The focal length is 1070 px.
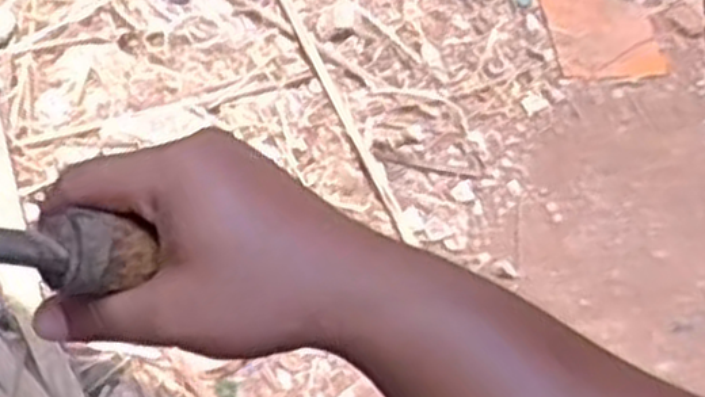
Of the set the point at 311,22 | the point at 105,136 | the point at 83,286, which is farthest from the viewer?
the point at 311,22

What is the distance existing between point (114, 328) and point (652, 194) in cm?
81.8

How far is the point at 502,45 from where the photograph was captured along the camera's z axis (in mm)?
1259

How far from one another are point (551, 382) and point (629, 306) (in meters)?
0.682

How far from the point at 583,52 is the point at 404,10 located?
21.6 centimetres

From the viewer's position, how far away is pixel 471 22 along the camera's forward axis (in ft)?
4.183

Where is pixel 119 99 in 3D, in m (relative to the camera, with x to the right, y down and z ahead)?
(-0.243, -0.103, 1.116)

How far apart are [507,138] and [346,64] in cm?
19.6

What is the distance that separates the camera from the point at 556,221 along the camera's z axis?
1091mm

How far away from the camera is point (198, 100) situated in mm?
1116

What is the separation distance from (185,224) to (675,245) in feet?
2.552

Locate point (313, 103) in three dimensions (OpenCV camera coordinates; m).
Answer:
(-0.041, -0.101, 1.143)

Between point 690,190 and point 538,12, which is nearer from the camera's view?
point 690,190

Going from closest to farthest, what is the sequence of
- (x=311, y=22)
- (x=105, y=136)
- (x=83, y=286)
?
(x=83, y=286)
(x=105, y=136)
(x=311, y=22)

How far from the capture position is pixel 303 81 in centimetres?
115.7

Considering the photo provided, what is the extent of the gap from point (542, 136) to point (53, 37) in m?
0.544

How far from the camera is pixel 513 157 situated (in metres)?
1.145

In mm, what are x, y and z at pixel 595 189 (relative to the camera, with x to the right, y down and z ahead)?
(254, -10, 1121)

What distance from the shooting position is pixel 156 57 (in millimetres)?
1146

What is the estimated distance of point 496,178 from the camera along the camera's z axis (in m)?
1.126

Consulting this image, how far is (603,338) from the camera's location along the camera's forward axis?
1020 mm

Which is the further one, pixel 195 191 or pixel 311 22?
pixel 311 22
